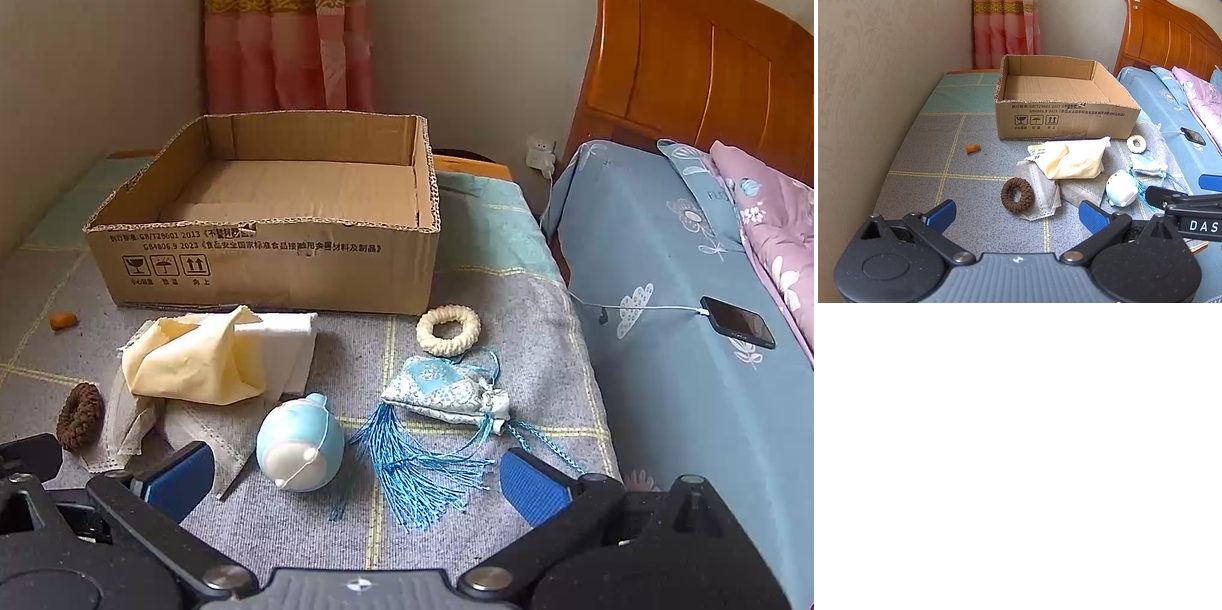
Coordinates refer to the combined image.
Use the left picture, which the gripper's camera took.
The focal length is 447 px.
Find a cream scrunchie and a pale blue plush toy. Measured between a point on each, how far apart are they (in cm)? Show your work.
Cream scrunchie: pixel (449, 331), depth ≈ 32.1 cm
Pale blue plush toy: pixel (299, 444), depth ≈ 20.7 cm
Difference across the image ≈ 11.0 cm
Depth difference = 32.1 - 20.7 = 11.4 cm
Straight-line distance = √(difference across the image² + depth difference²) = √(11.0² + 11.4²) = 15.8 cm
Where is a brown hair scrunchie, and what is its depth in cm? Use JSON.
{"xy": [79, 417], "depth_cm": 22.6}
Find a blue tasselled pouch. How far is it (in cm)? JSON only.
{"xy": [446, 390], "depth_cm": 25.6}
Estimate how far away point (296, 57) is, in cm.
75.2
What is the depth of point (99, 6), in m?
0.40
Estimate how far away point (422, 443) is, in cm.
25.9
